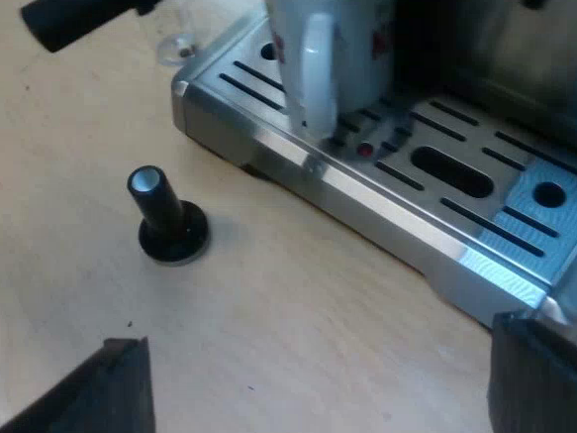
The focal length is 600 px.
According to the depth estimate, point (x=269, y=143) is 16.3 in from the camera.
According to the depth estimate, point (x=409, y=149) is 15.3 in from the camera.
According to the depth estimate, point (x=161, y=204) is 15.4 in from the camera.
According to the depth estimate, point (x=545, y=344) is 3.7 in from the camera.
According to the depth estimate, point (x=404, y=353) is 14.7 in from the camera.
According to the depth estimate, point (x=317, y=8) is 13.4 in from the camera.
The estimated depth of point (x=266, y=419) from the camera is 14.2 in.
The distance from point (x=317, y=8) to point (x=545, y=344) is 11.1 in.
